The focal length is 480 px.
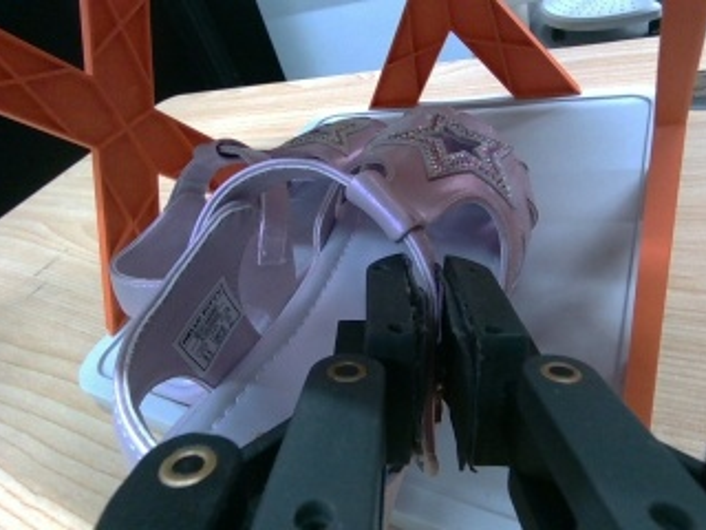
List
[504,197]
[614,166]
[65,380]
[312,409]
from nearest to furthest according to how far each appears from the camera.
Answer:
[312,409], [504,197], [614,166], [65,380]

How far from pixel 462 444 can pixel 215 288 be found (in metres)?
0.099

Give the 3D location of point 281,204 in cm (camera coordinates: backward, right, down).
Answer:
(-16.4, -2.4, -2.1)

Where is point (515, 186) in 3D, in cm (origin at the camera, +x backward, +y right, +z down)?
(-14.6, 5.0, -2.4)

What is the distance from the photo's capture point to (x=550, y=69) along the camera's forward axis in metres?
0.273

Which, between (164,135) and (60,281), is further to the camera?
(60,281)

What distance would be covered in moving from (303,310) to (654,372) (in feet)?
0.350

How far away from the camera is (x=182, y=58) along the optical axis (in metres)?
1.662

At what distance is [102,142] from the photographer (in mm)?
234

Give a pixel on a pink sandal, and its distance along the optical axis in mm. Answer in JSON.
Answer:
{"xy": [358, 232], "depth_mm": 167}

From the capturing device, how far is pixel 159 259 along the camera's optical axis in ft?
0.640

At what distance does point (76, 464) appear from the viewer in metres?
0.209

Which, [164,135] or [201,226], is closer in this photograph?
[201,226]

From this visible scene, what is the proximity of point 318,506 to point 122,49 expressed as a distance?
25.5 cm

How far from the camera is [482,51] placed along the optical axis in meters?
0.283

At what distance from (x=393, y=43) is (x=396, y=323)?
0.890ft

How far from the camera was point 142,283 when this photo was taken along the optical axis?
16.9 centimetres

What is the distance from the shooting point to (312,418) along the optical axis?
0.061m
